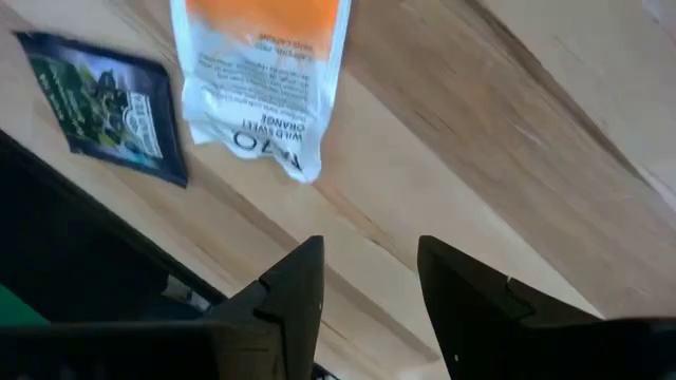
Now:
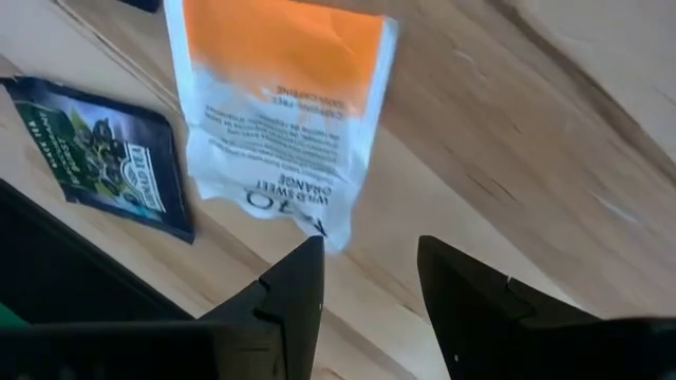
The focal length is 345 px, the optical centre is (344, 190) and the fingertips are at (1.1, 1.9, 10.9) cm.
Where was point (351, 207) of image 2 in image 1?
[320, 141]
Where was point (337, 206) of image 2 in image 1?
[309, 141]
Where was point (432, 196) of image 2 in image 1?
[387, 130]
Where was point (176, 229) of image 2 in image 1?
[171, 175]
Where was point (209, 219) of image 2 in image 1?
[200, 163]
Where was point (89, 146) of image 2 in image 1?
[94, 96]
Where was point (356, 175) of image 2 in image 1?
[324, 112]
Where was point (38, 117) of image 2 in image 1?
[48, 71]
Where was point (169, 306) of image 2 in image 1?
[164, 257]
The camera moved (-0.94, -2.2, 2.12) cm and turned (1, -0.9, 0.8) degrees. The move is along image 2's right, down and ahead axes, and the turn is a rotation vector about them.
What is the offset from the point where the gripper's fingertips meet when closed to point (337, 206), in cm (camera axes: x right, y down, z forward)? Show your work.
Match in image 1: (309, 141)
Lens distortion: small
Without the rotation = (309, 141) rotated by (-1, 0.9, -0.8) degrees = (314, 148)
Parallax in y = 148 − 206 = -58 px
Pixels from centre = 148 − 190 = -42 px
Depth = (focal length × move down − pixels from centre × move ahead) ÷ parallax = (345 × (-2.2) − (-42) × 2.12) ÷ (-58) = (-759 − (-89.04)) ÷ (-58) = -669.96 ÷ (-58) = 11.6 cm
Right of the camera = (x − centre x) × depth ÷ focal length = (337 − 344) × 11.6 ÷ 345 = -0.2 cm
Down from the camera = (y − centre y) × depth ÷ focal length = (206 − 190) × 11.6 ÷ 345 = 0.5 cm
From the fingertips = (right, down, depth) − fingertips = (-0.2, 0.5, 11.6) − (1.1, 1.9, 10.9) = (-1.3, -1.4, 0.7) cm
Between the fingers? maybe
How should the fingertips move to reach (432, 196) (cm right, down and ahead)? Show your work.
Match in image 1: (387, 130)
Lens distortion: small
Without the rotation = (387, 130) rotated by (-1, 0.9, -0.8) degrees = (392, 135)
Parallax in y = 135 − 196 = -61 px
Pixels from centre = 135 − 190 = -55 px
Depth = (focal length × move down − pixels from centre × move ahead) ÷ parallax = (345 × (-2.2) − (-55) × 2.12) ÷ (-61) = (-759 − (-116.6)) ÷ (-61) = -642.4 ÷ (-61) = 10.5 cm
Right of the camera = (x − centre x) × depth ÷ focal length = (432 − 344) × 10.5 ÷ 345 = 2.7 cm
Down from the camera = (y − centre y) × depth ÷ focal length = (196 − 190) × 10.5 ÷ 345 = 0.2 cm
From the fingertips = (right, down, depth) − fingertips = (2.7, 0.2, 10.5) − (1.1, 1.9, 10.9) = (1.6, -1.7, -0.4) cm
Between the fingers? maybe
